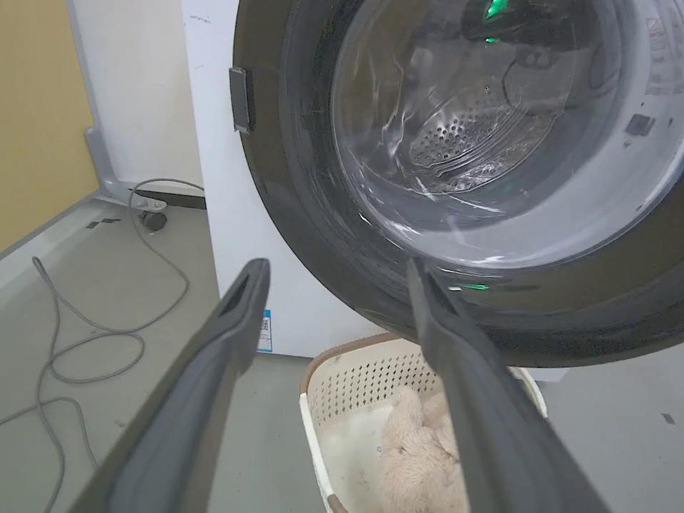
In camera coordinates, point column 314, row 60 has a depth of 34.4cm.
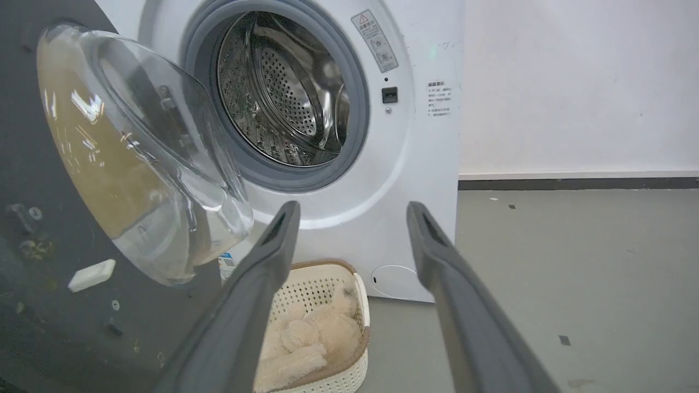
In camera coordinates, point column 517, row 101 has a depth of 79.0cm.
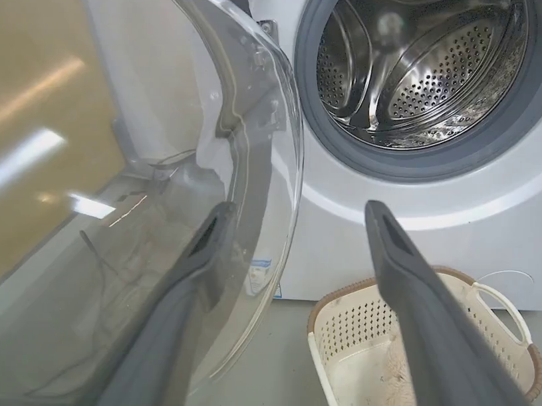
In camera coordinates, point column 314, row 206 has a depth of 52.8cm.
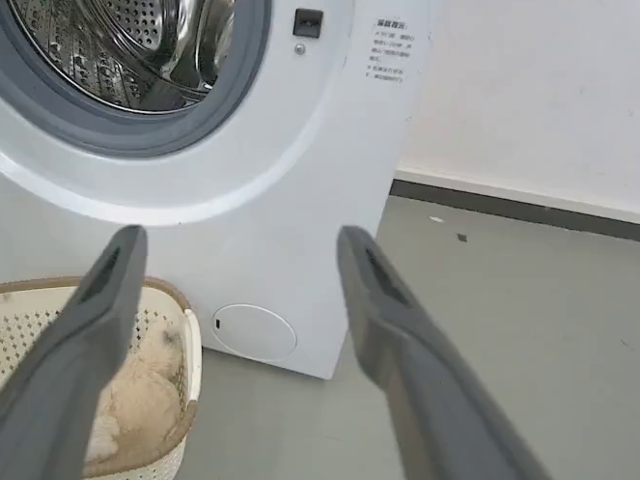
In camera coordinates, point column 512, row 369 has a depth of 77.5cm.
